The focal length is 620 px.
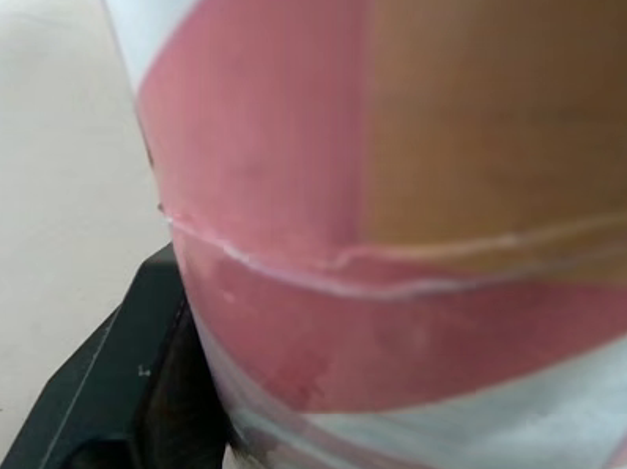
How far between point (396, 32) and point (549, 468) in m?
0.043

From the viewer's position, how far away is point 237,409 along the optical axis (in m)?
0.070

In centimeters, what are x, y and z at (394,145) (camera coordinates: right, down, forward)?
(0.6, -0.7, 4.8)

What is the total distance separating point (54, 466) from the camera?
60mm

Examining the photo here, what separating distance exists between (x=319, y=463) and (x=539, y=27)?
1.81 inches

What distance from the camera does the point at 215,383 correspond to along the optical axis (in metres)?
0.073

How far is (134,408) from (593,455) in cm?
4.4

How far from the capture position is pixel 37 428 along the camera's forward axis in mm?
64

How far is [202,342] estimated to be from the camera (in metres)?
0.070

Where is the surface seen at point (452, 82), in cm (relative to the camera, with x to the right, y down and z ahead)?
(1.0, -1.1, 4.4)

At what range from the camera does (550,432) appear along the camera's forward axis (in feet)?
0.184

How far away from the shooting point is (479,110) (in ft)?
0.147

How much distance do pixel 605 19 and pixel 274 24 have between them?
0.024 metres

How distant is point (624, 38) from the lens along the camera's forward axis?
0.040 meters

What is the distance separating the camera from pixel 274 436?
0.066 meters

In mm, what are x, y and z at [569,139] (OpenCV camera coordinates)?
(19, -7, 45)

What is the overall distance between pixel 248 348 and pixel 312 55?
0.029m
